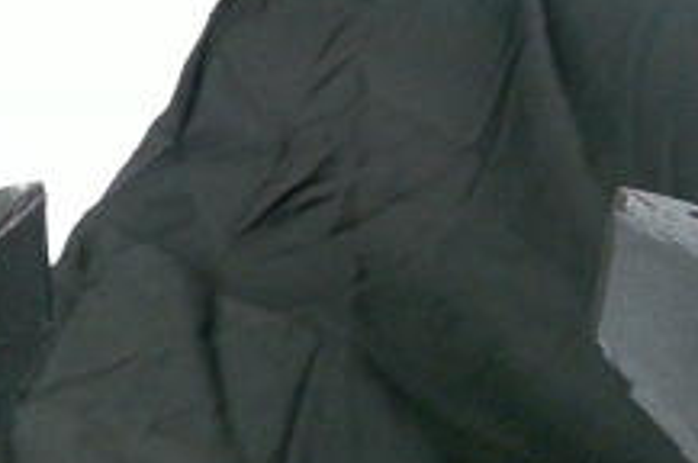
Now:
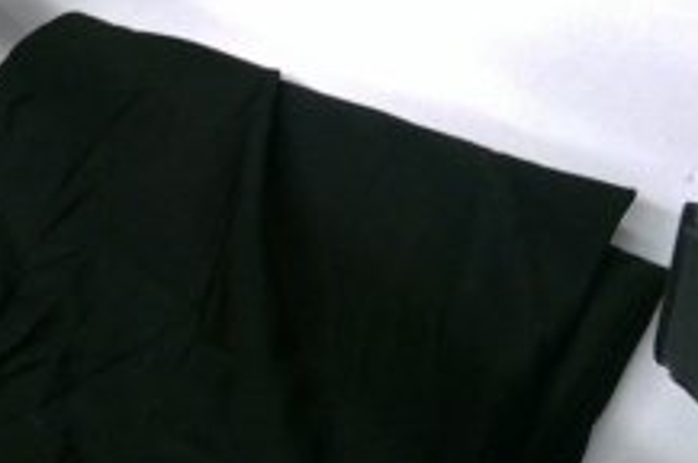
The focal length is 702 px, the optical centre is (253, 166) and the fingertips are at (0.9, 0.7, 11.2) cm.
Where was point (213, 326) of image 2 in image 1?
[502, 158]
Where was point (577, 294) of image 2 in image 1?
out of view
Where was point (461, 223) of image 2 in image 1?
out of view
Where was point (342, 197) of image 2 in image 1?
[624, 44]
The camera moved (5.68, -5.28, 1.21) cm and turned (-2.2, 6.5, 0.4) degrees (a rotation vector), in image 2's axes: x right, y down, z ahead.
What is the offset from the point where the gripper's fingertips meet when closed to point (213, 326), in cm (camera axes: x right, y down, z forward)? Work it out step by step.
Match in image 1: (502, 158)
Lens distortion: small
Without the rotation = (502, 158) rotated by (2.2, -6.5, -0.4) degrees = (416, 130)
Disparity in x = 416 - 213 = 203 px
Pixels from centre = 416 - 253 = 163 px
Depth = (focal length * move right - pixels from centre * move ahead) / disparity = (702 * 5.68 - 163 * 1.21) / 203 = (3987.36 - 197.23) / 203 = 3790.13 / 203 = 18.7 cm
Right of the camera = (x - centre x) * depth / focal length = (213 - 253) * 18.7 / 702 = -1.1 cm
Down from the camera = (y - centre y) * depth / focal length = (326 - 166) * 18.7 / 702 = 4.3 cm
Offset = (right, down, depth) - fingertips = (-1.1, 4.3, 18.7) - (0.9, 0.7, 11.2) = (-2.0, 3.6, 7.5) cm
Would closing now pinch that exact spot? no
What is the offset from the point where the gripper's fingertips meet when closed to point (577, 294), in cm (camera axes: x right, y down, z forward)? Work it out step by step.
Match in image 1: out of view, so can't triangulate
Estimated depth ≈ 15.1 cm
Right of the camera = (x - centre x) * depth / focal length = (577 - 253) * 15.1 / 702 = 7.0 cm
Down from the camera = (y - centre y) * depth / focal length = (294 - 166) * 15.1 / 702 = 2.8 cm
Offset = (right, down, depth) - fingertips = (7.0, 2.8, 15.1) - (0.9, 0.7, 11.2) = (6.1, 2.1, 3.9) cm
Would closing now pinch that exact spot? no
